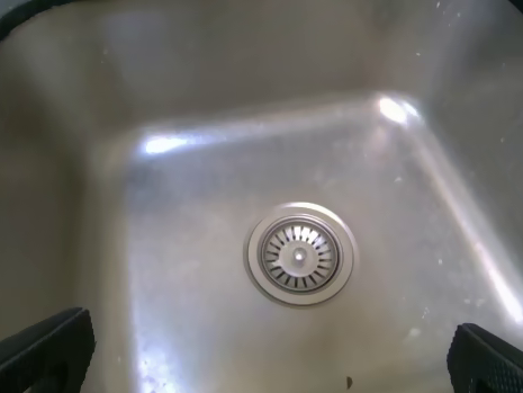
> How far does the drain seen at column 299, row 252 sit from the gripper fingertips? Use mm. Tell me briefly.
Something like 307 millimeters.
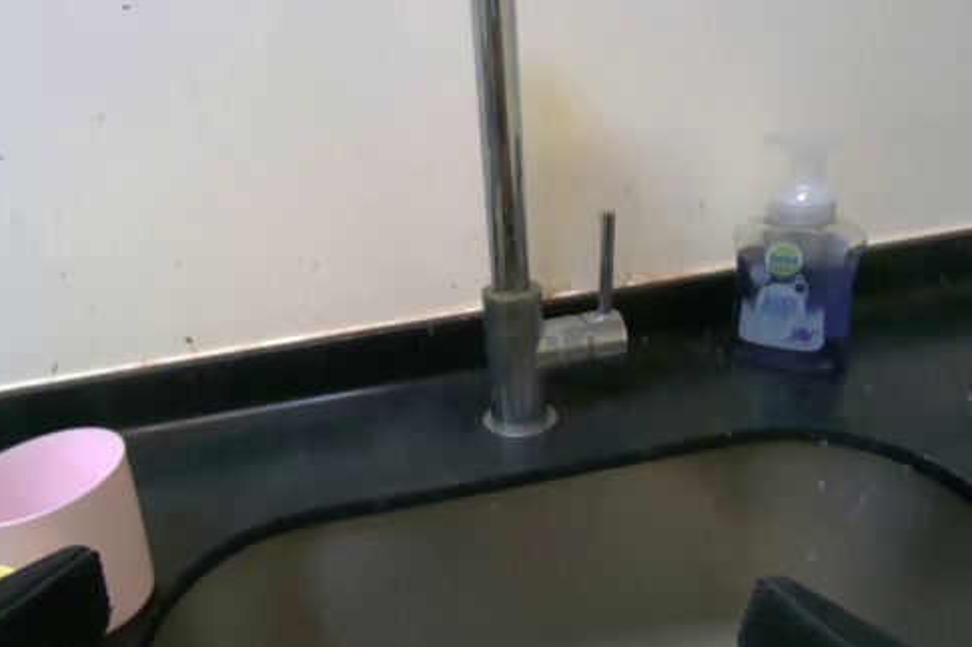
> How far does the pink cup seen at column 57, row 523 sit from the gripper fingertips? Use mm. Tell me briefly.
Something like 249 millimeters.
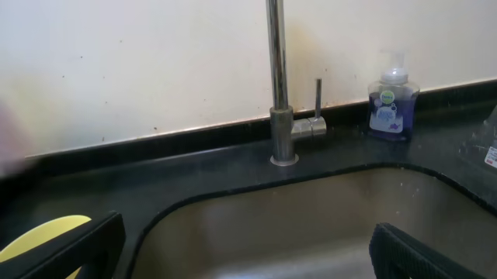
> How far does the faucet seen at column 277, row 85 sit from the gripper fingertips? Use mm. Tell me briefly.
Something like 323 millimeters.
